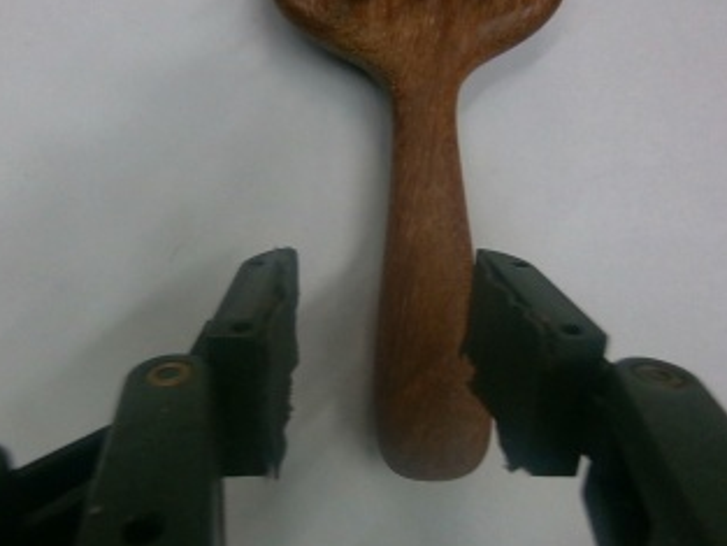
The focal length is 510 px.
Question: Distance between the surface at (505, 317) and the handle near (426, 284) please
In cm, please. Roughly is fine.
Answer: Around 4 cm.

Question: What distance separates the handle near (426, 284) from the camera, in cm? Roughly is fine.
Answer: I'd say 13 cm.

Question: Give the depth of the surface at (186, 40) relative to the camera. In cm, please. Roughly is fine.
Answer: The camera is 14 cm from the surface at (186, 40).

